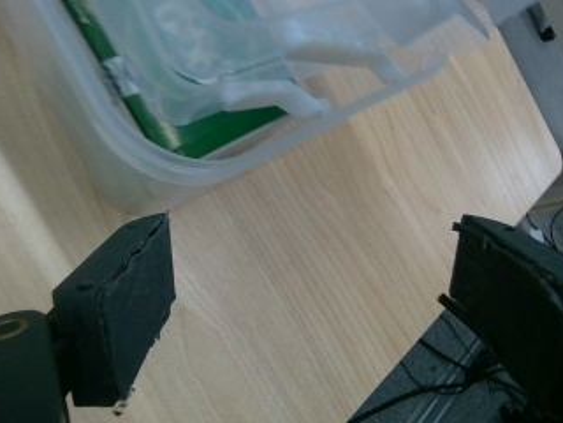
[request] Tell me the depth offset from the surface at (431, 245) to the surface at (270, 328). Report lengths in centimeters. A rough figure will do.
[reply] -8 cm
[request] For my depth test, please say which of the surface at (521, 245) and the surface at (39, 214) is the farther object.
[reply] the surface at (39, 214)
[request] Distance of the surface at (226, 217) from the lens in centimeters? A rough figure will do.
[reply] 23 cm
